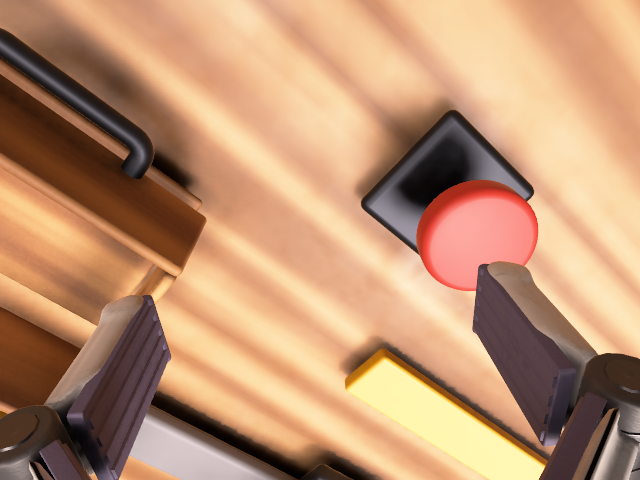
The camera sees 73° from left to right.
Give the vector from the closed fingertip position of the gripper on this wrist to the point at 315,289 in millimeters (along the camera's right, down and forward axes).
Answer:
(-2, 10, 144)

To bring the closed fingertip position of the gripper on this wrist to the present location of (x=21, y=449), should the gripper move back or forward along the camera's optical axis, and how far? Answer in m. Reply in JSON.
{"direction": "back", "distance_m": 0.052}

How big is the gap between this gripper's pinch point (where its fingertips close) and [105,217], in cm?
8.8

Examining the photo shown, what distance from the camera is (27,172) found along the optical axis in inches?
5.89

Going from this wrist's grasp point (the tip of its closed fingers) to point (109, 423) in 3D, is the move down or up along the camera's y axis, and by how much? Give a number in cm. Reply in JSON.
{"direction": "down", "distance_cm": 2.0}

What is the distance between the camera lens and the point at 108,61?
213 mm

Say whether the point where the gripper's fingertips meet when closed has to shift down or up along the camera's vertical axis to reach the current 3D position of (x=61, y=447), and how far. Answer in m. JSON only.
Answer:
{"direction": "down", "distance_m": 0.018}

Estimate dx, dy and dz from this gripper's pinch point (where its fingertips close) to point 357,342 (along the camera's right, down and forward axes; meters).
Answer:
(0.026, 0.049, 0.165)

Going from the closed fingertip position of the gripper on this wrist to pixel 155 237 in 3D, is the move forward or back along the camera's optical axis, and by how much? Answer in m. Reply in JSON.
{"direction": "forward", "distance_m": 0.037}

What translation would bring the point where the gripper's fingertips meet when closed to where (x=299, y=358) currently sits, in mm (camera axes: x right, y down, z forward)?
(-14, 61, 171)

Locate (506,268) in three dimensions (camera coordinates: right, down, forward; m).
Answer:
(0.052, 0.008, 0.122)

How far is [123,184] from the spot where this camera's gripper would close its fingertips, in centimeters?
10.5

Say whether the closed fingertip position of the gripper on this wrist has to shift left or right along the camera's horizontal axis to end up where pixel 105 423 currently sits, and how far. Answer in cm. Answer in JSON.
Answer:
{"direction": "left", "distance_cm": 4.7}

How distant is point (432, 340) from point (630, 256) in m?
0.133

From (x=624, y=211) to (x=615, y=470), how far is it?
8.96 inches

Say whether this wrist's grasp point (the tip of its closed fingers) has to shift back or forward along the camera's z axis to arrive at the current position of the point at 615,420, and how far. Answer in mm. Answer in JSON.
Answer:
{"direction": "back", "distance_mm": 56}

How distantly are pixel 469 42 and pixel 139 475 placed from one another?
39.7cm

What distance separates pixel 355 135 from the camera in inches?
9.15

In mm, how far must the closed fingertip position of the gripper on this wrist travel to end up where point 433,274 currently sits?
83

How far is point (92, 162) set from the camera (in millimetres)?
179
